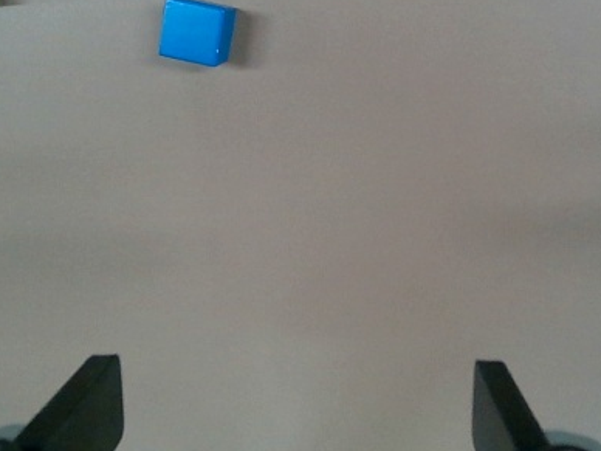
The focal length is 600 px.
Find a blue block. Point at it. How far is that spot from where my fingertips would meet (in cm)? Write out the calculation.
Where the fingertips would meet: pixel (303, 374), depth ≈ 16.4 cm
Blue block: pixel (195, 28), depth ≈ 49.3 cm
Ahead = object depth − fingertip depth = 49.3 − 16.4 = 32.9 cm
Right of the fingertips ≈ -11.0 cm
Down from the fingertips ≈ -16.4 cm
Total distance = √(ahead² + right² + down²) = √(32.9² + (-11.0)² + (-16.4)²) = 38.4 cm
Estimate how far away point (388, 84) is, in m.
0.542
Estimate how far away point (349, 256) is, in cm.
58.6
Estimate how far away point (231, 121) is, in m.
0.558
